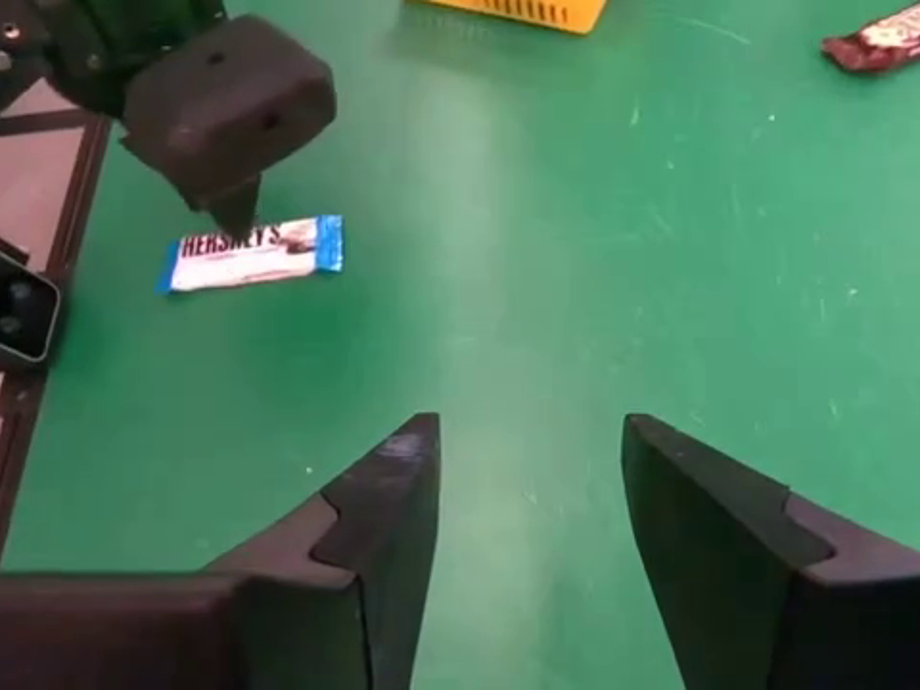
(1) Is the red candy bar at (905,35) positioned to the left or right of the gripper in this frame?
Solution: right
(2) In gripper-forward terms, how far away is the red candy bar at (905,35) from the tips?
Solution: around 0.262 meters
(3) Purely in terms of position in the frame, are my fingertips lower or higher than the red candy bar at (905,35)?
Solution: lower
